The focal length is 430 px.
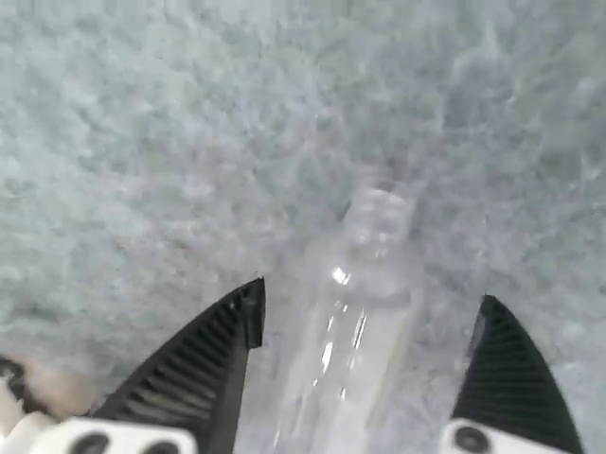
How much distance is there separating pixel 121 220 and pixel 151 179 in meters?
0.022

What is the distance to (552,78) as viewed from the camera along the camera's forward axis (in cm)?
12.8

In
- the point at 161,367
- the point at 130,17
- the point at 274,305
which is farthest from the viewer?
the point at 274,305

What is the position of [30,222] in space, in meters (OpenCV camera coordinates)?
(-0.107, -0.002, 0.163)

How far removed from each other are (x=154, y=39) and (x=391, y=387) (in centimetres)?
16.3

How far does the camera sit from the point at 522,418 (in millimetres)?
82

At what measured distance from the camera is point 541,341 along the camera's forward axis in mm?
171

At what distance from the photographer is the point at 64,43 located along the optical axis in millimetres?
134

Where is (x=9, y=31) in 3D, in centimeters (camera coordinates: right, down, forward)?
(-9.6, -6.2, 13.4)

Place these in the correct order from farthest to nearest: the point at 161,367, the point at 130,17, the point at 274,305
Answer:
the point at 274,305
the point at 130,17
the point at 161,367

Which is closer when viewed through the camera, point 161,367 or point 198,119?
point 161,367

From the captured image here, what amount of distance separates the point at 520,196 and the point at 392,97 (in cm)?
5.5

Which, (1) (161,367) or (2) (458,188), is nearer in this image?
(1) (161,367)

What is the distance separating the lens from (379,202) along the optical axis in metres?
0.149

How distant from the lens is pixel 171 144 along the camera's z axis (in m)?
0.146

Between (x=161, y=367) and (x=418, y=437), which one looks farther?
(x=418, y=437)

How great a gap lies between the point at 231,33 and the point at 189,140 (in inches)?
1.46

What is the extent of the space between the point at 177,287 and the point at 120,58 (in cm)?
8.6

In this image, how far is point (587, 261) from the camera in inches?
6.05

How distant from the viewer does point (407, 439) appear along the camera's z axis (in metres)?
0.202

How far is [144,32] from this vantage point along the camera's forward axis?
0.432 feet

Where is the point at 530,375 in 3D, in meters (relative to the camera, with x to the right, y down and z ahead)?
(0.047, 0.032, 0.093)

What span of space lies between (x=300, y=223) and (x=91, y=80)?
83mm
